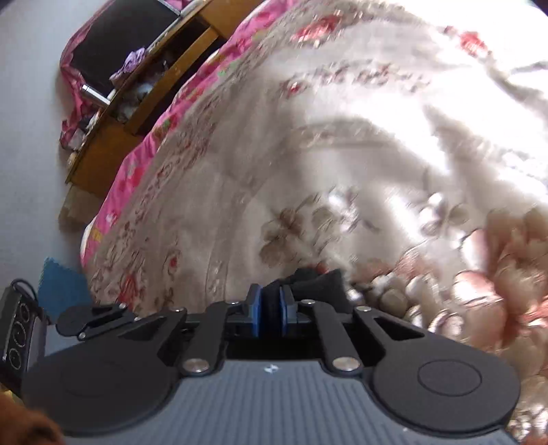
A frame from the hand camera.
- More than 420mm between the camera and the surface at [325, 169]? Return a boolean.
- False
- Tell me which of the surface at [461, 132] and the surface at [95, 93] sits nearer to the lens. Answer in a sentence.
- Measured from the camera, the closer of the surface at [461, 132] and the surface at [95, 93] is the surface at [461, 132].
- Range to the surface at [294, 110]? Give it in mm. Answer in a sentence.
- From the look of it, the surface at [294, 110] is 292mm from the camera.
